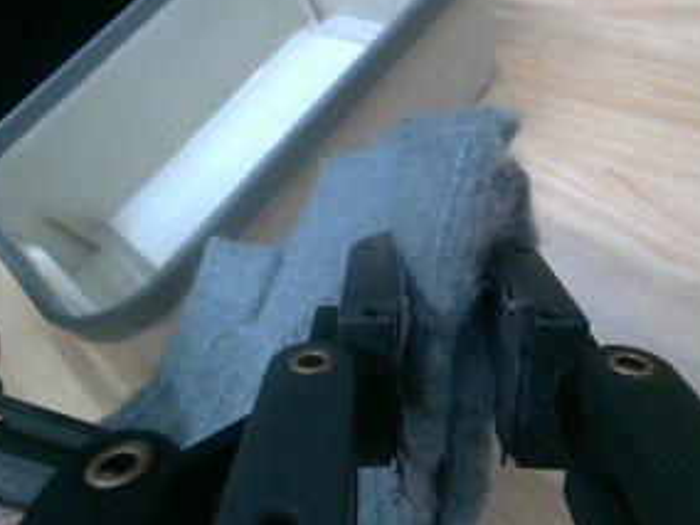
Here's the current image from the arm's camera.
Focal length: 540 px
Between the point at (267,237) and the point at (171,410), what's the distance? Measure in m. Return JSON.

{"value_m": 0.089}

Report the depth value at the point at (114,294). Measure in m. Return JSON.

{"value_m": 0.324}

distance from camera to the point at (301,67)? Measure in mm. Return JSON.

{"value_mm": 381}

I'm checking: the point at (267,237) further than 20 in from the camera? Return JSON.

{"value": false}

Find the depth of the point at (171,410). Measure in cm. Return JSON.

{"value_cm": 15.7}

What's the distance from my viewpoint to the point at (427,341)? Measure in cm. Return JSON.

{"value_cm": 9.0}

